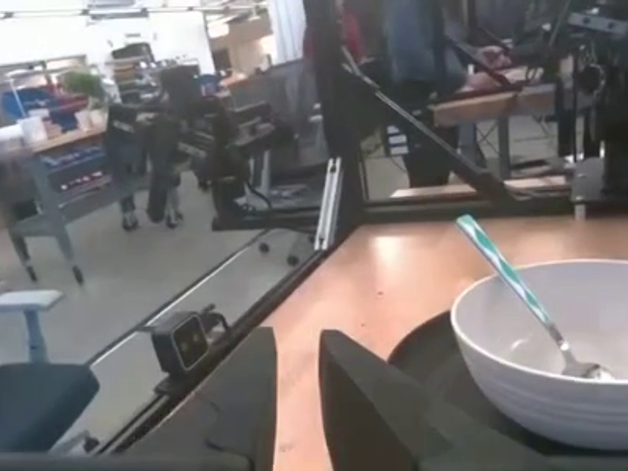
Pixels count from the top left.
Question: In image terms, is the spoon at pixel (504,273) left of the end effector? (Y/N)
Answer: N.

Question: Forward distance along the approach axis, fingertips to the spoon at pixel (504,273)? Give it in centimeters.
Answer: About 23.4 cm.

